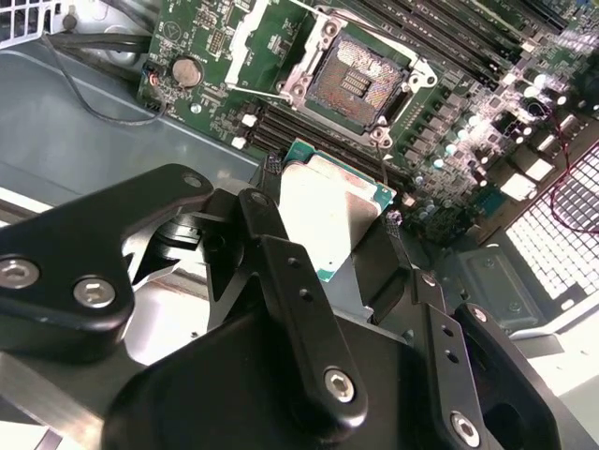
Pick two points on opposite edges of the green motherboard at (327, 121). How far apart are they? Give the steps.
Actual size ≈ 30.6 cm
Endpoints: (182, 121), (586, 121)
Size in pixels = 586 - 182 = 404 px
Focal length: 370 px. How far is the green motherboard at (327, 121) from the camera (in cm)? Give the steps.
Distance = focal length * actual size / size in pixels = 370 * 30.6 / 404 = 28.0 cm
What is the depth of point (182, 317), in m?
0.422
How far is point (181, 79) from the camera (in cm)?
27.0
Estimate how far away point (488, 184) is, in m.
0.314
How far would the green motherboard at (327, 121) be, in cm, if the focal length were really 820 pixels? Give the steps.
Distance = focal length * actual size / size in pixels = 820 * 30.6 / 404 = 62.1 cm
